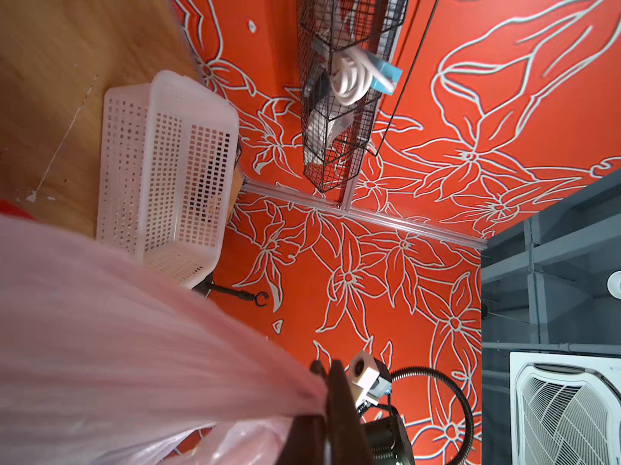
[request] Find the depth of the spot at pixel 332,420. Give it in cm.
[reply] 6.8 cm
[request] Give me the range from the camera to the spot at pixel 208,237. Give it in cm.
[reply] 63.5 cm
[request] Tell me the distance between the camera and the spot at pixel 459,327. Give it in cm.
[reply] 84.5 cm
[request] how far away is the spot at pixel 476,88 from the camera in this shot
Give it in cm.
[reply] 44.6 cm
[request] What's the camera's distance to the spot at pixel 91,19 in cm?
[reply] 34.6 cm
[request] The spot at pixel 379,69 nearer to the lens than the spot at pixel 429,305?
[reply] Yes
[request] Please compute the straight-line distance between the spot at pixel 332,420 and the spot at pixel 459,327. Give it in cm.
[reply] 95.2 cm
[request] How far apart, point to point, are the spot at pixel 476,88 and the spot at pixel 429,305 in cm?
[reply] 64.7 cm
